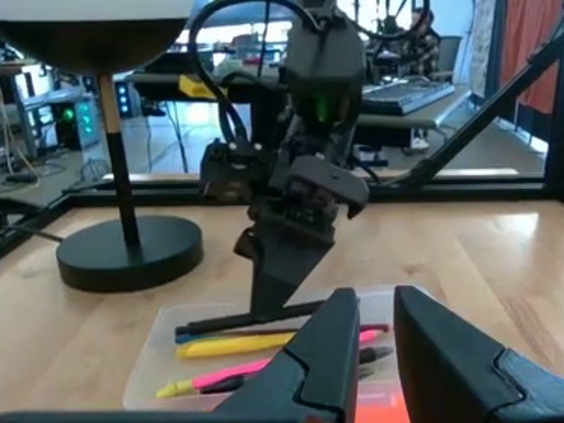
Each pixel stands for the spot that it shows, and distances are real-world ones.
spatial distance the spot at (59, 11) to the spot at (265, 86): 28.5 inches.
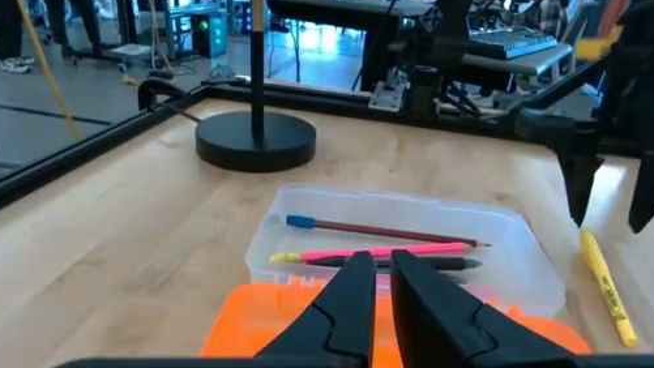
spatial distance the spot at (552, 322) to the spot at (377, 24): 39.7 inches.
